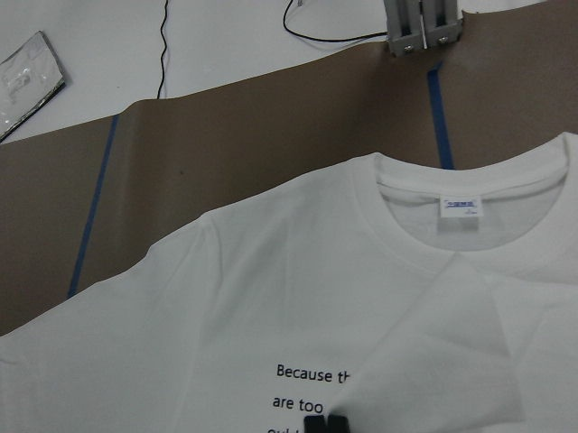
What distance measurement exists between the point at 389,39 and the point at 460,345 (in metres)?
0.297

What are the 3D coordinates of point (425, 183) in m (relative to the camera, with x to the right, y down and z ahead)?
(0.116, -0.027, 0.356)

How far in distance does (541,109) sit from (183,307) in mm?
359

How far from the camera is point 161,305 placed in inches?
15.81

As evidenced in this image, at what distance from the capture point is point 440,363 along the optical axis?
0.244m

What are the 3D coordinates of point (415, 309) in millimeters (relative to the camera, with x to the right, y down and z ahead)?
(77, 58, 256)

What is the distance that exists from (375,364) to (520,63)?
0.309 meters

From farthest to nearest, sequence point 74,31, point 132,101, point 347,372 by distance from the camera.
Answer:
point 74,31, point 132,101, point 347,372

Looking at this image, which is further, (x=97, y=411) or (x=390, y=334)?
(x=97, y=411)

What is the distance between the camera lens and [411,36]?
403 millimetres

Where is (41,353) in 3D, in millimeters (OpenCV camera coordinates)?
(-257, 143, 430)

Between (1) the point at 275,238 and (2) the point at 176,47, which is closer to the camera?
(1) the point at 275,238

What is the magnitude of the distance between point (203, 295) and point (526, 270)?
0.880 feet

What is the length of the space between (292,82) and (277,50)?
222mm

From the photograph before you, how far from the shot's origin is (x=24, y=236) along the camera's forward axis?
52.1 centimetres

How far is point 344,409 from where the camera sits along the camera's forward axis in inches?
8.08

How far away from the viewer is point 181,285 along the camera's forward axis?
15.85 inches

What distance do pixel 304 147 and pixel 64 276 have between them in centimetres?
30.3

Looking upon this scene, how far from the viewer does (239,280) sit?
1.254 ft

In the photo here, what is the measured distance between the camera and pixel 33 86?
86.8 cm

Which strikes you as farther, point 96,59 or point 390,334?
point 96,59

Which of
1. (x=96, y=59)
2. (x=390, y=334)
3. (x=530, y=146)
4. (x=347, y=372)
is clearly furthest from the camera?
(x=96, y=59)

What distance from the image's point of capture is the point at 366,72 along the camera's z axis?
0.436 metres
